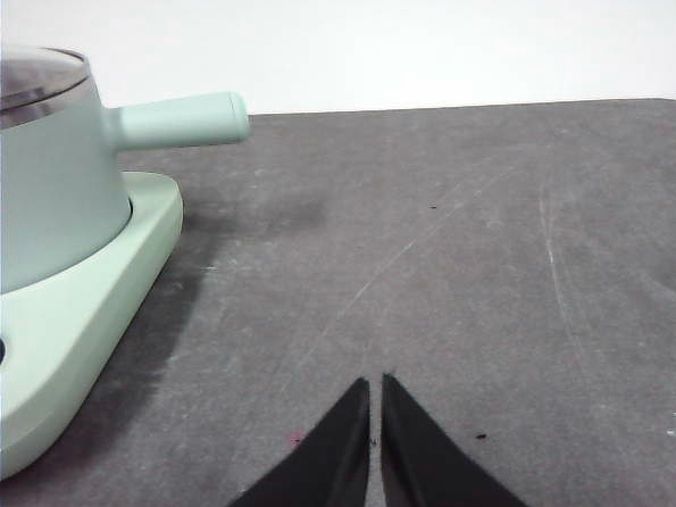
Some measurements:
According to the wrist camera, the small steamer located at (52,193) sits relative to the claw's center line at 13 mm up.
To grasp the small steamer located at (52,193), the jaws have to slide left.
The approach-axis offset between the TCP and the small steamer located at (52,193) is 159 mm.
